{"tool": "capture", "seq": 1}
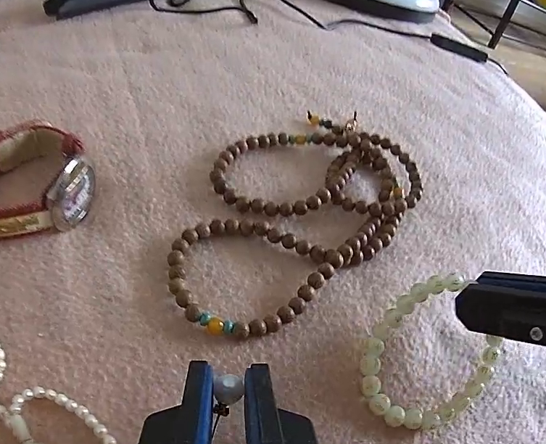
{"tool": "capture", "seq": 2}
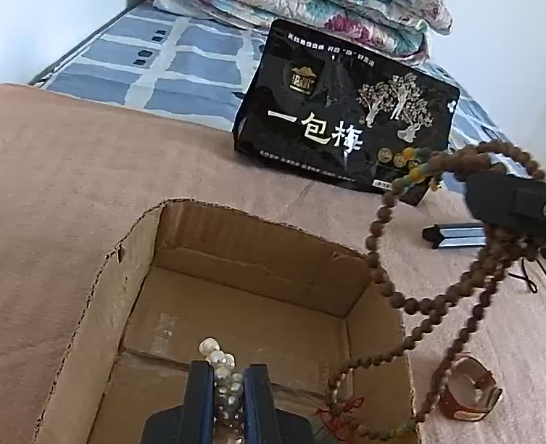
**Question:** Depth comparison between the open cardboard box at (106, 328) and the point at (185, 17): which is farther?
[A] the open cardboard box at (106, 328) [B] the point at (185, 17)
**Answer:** B

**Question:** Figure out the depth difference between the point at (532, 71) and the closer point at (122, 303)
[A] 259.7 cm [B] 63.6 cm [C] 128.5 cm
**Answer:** C

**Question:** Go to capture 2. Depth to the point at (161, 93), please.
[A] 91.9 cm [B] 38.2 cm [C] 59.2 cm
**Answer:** C

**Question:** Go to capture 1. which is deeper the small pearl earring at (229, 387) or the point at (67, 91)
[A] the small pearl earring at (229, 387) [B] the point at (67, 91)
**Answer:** B

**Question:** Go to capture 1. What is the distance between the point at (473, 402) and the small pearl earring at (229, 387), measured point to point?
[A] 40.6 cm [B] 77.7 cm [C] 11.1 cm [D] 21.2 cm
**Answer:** C

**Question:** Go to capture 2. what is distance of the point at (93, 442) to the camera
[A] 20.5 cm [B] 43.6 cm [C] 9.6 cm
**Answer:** A

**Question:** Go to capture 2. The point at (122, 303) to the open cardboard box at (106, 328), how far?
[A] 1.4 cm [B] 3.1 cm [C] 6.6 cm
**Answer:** B

